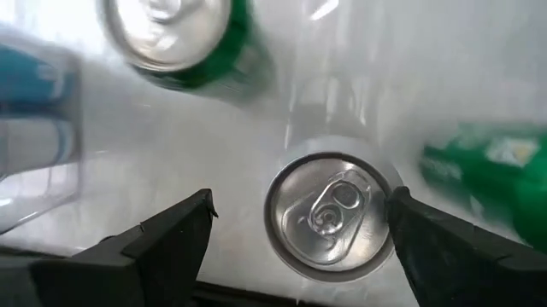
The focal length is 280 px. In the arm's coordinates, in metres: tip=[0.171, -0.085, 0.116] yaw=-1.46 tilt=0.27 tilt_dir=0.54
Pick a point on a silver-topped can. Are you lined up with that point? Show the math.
Silver-topped can: pixel (329, 213)
Where the gripper would land: (301, 201)
Gap right in the picture ≈ 0.011 m
Gap up in the picture ≈ -0.005 m
Picture right, in the arm's axes = (cos(yaw), sin(yaw)) = (cos(-1.46), sin(-1.46)) = (0.111, -0.994)
Picture up, in the arm's axes = (-sin(yaw), cos(yaw)) = (0.994, 0.111)
Move = gap right × picture right + gap up × picture up = 0.011 × (0.111, -0.994) + (-0.005) × (0.994, 0.111) = (-0.004, -0.011) m
Target = tip + move = (0.171, -0.085) + (-0.004, -0.011) = (0.167, -0.096) m
Length of the move = √((-0.004)² + (-0.011)²) = 0.012 m
Lined up (within 0.02 m)? 0.012 < 0.02, so yes
